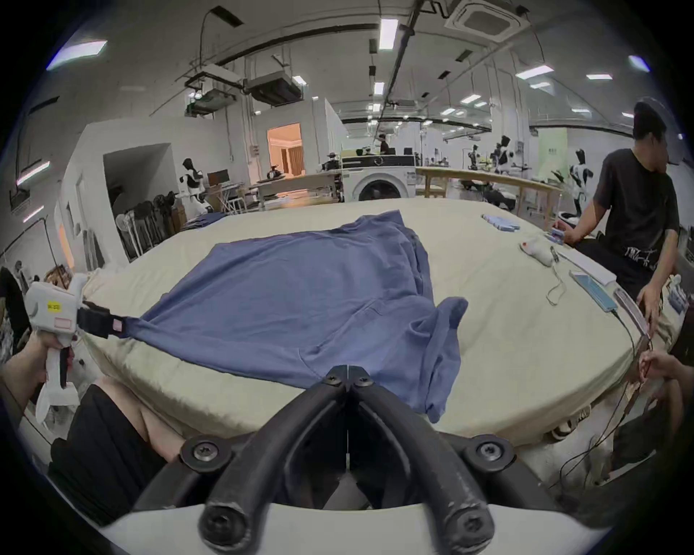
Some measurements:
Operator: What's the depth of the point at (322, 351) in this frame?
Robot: Somewhere near 233 millimetres.
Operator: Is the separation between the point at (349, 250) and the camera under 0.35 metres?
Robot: no
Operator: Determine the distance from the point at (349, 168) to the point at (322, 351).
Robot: Around 1546 millimetres.
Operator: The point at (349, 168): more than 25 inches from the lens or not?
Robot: yes
